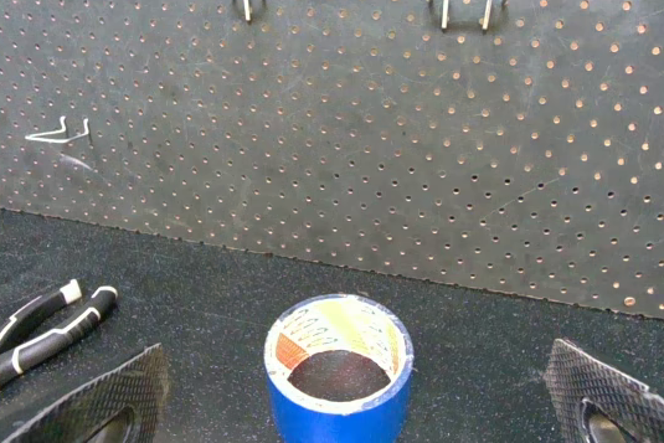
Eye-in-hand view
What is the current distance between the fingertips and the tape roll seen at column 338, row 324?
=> 19.7 centimetres
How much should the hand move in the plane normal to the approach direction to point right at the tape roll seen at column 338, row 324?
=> left: 1.8 centimetres; down: 12.8 centimetres
